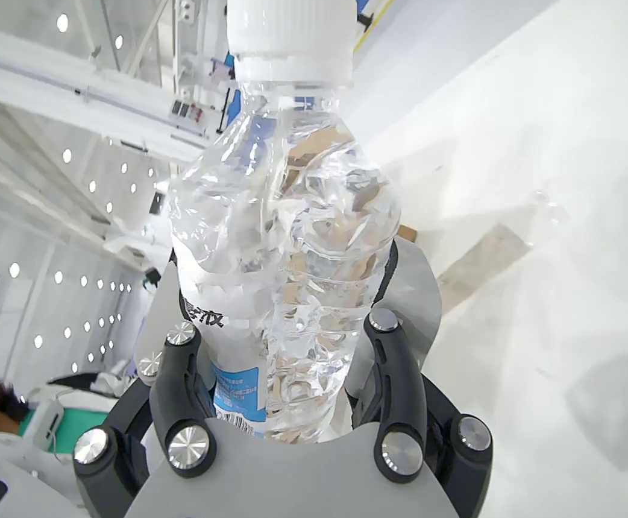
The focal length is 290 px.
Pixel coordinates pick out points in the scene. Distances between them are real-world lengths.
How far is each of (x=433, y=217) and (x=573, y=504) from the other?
316mm

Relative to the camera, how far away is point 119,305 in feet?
21.192

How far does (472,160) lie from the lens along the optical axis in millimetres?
360

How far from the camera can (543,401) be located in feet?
0.745

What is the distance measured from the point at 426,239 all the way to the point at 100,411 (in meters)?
1.030

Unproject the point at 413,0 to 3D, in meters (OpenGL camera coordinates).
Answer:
(0.766, 2.002, -2.068)

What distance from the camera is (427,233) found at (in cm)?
40.5

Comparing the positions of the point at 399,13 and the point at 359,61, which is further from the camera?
the point at 359,61

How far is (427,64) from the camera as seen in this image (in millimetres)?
1757

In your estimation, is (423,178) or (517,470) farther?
(423,178)

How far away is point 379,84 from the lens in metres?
2.294

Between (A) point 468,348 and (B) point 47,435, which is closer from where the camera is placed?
(A) point 468,348

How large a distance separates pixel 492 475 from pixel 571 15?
0.463m

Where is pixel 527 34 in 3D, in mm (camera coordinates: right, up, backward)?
(257, 269, -317)

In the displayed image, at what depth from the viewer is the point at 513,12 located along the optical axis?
3.966 ft

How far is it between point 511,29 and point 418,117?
1.298 metres

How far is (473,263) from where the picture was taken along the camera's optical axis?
1.061 feet

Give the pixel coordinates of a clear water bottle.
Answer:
(282, 208)
